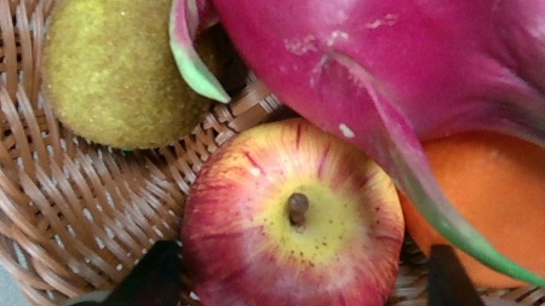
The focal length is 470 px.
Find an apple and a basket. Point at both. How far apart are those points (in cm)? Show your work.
Apple: pixel (293, 231), depth: about 13.4 cm
Basket: pixel (16, 166), depth: about 14.0 cm
Offset across the image: about 8.6 cm
Depth offset = 14.0 - 13.4 = 0.6 cm
Straight-line distance = sqrt(offset across the image^2 + depth offset^2) = sqrt(8.6^2 + 0.6^2) = 8.6 cm
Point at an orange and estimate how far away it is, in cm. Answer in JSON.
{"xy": [512, 201], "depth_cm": 13.9}
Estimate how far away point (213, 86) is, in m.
0.114
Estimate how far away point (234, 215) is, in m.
0.131
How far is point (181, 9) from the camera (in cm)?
12.2
